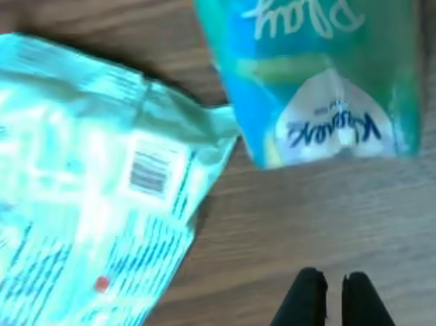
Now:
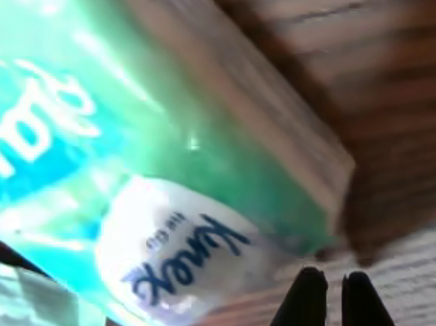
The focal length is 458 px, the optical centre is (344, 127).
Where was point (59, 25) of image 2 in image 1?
out of view
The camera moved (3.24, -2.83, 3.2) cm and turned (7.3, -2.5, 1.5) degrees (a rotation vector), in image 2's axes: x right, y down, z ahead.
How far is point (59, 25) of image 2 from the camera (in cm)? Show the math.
Match in image 1: out of view, so can't triangulate
Depth by eye ≈ 6.3 cm
